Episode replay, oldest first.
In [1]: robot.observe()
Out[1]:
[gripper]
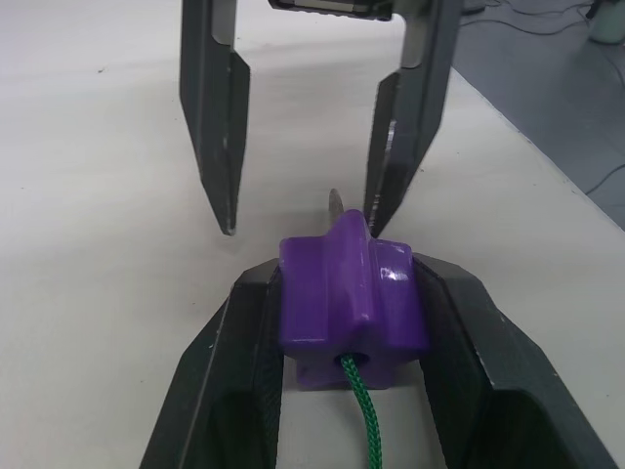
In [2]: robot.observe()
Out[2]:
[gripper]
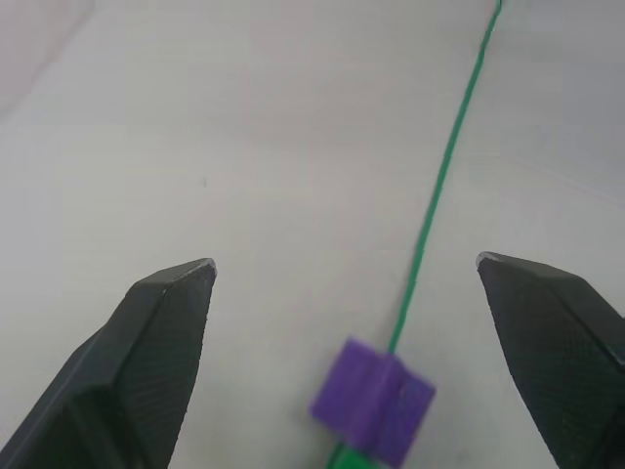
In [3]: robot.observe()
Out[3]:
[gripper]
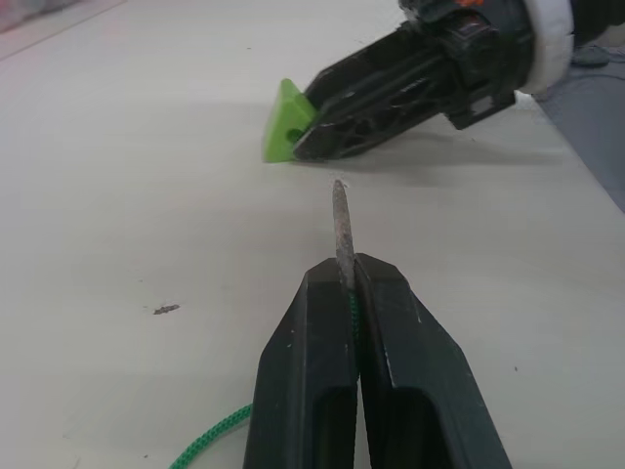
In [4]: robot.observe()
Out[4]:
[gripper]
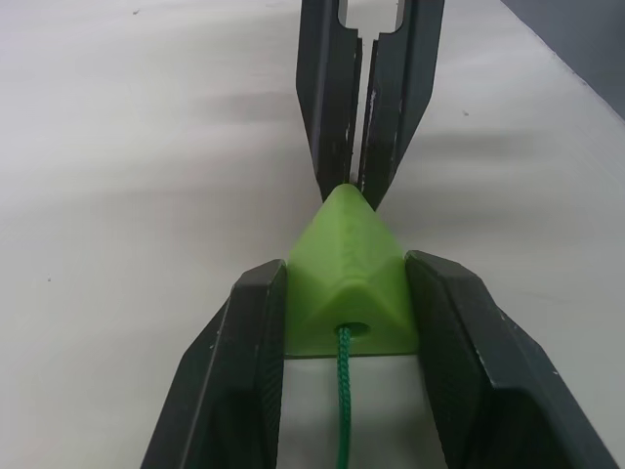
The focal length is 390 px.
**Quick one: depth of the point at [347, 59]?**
3.7 in.

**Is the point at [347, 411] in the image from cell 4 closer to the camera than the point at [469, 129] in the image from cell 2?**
Yep.

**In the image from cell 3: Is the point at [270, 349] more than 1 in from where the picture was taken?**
Yep.

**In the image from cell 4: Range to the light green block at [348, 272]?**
3.1 in.

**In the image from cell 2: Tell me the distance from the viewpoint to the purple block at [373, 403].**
4.5 in.

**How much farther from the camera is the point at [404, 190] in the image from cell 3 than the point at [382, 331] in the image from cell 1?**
3.9 in.

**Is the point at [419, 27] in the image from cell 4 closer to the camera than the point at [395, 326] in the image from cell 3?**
Nope.

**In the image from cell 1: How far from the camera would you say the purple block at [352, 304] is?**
2.9 in.

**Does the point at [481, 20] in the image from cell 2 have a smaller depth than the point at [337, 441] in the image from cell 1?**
Nope.

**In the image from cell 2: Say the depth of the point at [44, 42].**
11.6 in.

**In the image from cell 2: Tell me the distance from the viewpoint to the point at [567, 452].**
2.6 in.

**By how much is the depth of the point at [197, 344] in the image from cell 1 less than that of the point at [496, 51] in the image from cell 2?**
5.8 in.

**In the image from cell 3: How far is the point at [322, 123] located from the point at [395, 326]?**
4.5 in.

